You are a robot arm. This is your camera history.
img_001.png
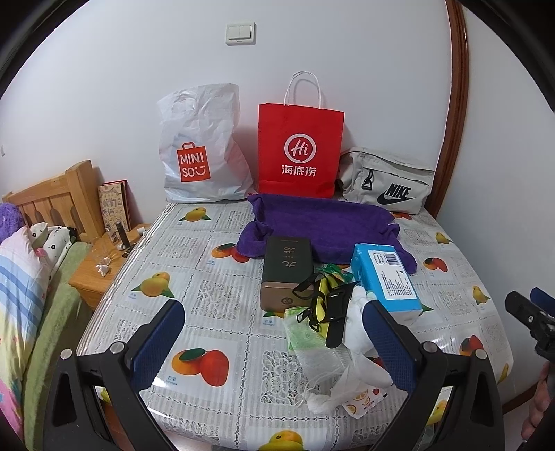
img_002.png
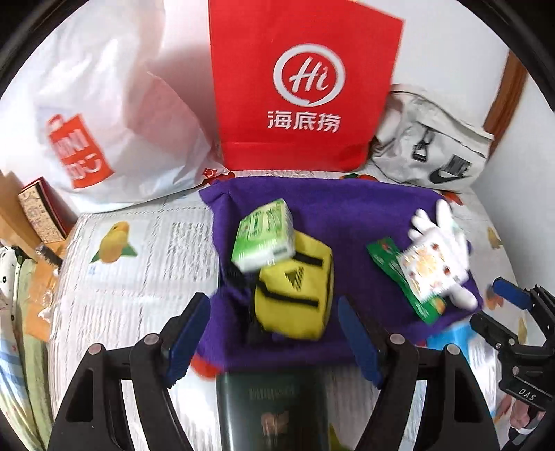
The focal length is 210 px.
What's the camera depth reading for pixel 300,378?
12.5 cm
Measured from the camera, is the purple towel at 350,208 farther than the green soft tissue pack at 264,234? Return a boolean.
true
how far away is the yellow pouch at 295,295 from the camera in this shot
19.1 cm
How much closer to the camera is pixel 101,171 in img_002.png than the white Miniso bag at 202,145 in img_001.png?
28.3 cm
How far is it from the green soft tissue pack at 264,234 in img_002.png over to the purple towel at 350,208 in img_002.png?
15.5 cm
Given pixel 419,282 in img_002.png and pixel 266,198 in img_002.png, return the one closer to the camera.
pixel 419,282 in img_002.png
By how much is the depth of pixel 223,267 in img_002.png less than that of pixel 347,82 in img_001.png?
31.5 cm
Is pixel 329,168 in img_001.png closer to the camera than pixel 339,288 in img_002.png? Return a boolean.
false
